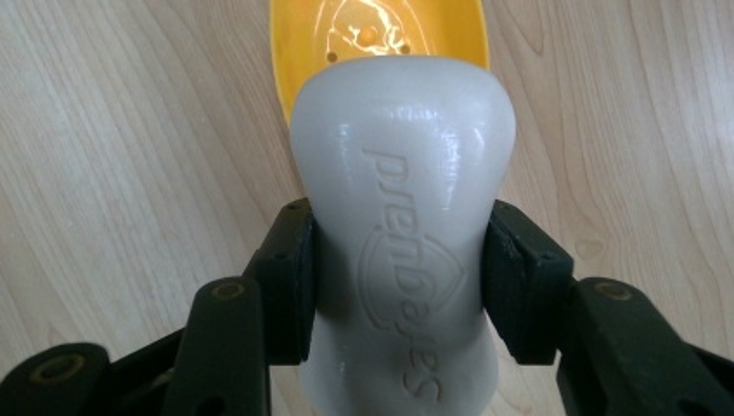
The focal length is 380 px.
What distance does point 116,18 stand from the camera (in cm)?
17.8

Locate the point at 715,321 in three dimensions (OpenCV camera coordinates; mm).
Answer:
(193, 63, 206)

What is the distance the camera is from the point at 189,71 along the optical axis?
18.2cm

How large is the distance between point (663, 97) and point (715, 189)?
2.25 inches

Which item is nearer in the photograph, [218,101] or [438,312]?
[438,312]

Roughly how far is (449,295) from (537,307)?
0.017 m

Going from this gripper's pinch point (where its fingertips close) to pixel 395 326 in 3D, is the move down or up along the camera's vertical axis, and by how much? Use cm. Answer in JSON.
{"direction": "down", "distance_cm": 1.9}

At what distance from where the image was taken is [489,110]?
0.254 ft

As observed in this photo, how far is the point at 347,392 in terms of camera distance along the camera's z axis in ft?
0.286

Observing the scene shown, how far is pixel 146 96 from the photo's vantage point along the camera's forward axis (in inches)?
7.19

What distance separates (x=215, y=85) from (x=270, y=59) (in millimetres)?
30

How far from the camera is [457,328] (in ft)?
0.271

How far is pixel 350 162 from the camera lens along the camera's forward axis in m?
0.076

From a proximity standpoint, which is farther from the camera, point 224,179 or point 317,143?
point 224,179

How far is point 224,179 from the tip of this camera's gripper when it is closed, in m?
0.112

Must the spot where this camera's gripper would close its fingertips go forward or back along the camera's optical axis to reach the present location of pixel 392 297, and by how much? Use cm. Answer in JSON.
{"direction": "back", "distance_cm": 3.2}

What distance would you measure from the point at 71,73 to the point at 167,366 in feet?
0.598

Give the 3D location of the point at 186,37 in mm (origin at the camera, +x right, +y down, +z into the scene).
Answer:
(-87, -82, 180)

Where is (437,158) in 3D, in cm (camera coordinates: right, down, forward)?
(1.4, -1.0, 7.5)

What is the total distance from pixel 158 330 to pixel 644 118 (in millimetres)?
276

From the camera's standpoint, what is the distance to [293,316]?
2.83 inches

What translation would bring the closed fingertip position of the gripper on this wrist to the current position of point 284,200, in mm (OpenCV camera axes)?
(-50, -10, 78)

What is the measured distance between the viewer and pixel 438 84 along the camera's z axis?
0.248 ft

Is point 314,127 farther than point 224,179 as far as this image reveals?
No

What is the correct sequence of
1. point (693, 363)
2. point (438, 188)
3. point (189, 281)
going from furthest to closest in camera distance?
point (189, 281)
point (438, 188)
point (693, 363)

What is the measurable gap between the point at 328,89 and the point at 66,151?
17.7cm

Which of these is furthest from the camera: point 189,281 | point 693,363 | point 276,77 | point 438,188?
point 189,281
